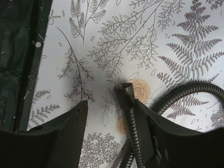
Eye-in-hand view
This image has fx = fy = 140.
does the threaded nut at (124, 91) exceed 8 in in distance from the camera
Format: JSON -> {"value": false}
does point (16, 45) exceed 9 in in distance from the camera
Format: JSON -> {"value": false}
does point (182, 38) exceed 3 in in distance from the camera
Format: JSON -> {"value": true}
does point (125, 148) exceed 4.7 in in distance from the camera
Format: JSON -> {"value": true}
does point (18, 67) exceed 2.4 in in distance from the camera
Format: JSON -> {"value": true}
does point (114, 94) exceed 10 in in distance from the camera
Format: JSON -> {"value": false}
